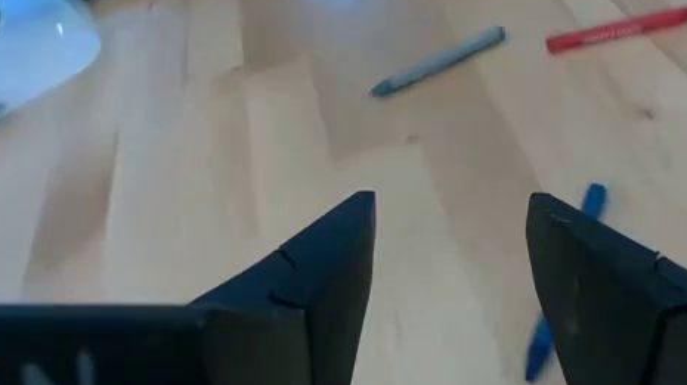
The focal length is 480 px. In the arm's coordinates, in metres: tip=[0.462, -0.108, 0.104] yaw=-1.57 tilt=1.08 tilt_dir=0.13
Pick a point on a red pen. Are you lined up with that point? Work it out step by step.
Red pen: at (659, 21)
Going straight down, the gripper lands at: (502, 351)
Gap right in the image ≈ 0.108 m
Gap up in the image ≈ 0.164 m
Image right, in the arm's axes = (cos(yaw), sin(yaw)) = (cos(-1.57), sin(-1.57)) = (0.001, -1.000)
Image up, in the arm's axes = (-sin(yaw), cos(yaw)) = (1.000, 0.001)
Move = gap right × image right + gap up × image up = 0.108 × (0.001, -1.000) + 0.164 × (1.000, 0.001) = (0.164, -0.108) m
Goal = tip + move = (0.462, -0.108) + (0.164, -0.108) = (0.626, -0.216) m
Distance to move = √(0.164² + (-0.108)²) = 0.196 m
Lined up (within 0.02 m)? 0.196 ≥ 0.02, so no
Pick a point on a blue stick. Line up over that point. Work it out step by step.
Blue stick: at (596, 193)
Going straight down, the gripper lands at: (502, 351)
Gap right in the image ≈ 0.049 m
Gap up in the image ≈ 0.062 m
Image right, in the arm's axes = (cos(yaw), sin(yaw)) = (cos(-1.57), sin(-1.57)) = (0.001, -1.000)
Image up, in the arm's axes = (-sin(yaw), cos(yaw)) = (1.000, 0.001)
Move = gap right × image right + gap up × image up = 0.049 × (0.001, -1.000) + 0.062 × (1.000, 0.001) = (0.062, -0.049) m
Goal = tip + move = (0.462, -0.108) + (0.062, -0.049) = (0.524, -0.157) m
Distance to move = √(0.062² + (-0.049)²) = 0.079 m
Lined up before moving (within 0.02 m)? 0.079 ≥ 0.02, so no
